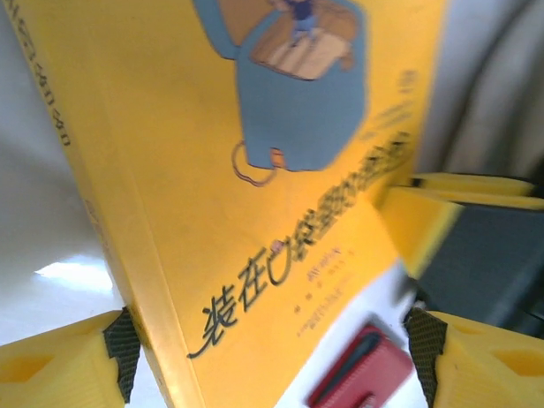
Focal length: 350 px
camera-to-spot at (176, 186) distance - 8.2 cm
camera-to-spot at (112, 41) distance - 6.5 cm
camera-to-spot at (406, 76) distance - 13.6 cm
